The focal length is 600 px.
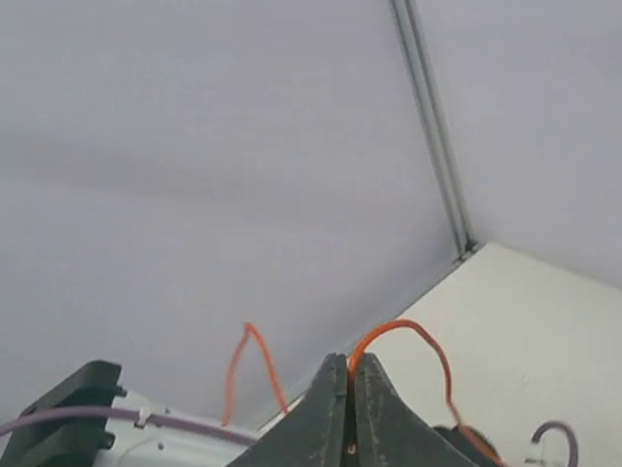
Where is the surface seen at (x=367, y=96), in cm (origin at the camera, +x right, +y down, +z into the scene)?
(9.0, -21.1, 95.0)

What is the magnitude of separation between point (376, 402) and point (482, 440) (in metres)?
0.442

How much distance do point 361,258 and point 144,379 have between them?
1.330 ft

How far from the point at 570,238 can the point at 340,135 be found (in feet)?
1.305

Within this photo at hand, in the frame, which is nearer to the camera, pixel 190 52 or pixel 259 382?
pixel 190 52

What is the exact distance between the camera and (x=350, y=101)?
3.069 feet

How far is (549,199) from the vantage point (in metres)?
0.909

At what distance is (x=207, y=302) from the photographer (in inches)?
35.40

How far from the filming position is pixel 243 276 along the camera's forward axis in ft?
3.020

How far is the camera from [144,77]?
2.517ft

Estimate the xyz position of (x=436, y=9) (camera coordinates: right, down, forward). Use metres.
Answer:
(0.185, -0.326, 0.895)

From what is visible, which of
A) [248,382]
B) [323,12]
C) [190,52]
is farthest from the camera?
[248,382]

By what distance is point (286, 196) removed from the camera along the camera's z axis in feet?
3.021

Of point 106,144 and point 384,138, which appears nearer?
point 106,144

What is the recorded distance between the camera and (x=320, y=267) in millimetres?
994

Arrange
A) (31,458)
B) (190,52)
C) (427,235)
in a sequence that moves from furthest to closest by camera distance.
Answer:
(427,235), (190,52), (31,458)

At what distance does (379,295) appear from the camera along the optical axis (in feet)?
3.557

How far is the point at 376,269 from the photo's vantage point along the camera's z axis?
1062mm

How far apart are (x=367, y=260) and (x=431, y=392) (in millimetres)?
278

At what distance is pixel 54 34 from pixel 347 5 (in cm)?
39.9

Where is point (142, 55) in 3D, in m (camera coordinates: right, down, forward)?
(-0.201, -0.213, 0.760)

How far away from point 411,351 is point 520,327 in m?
0.175

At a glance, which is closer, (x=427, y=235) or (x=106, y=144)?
(x=106, y=144)
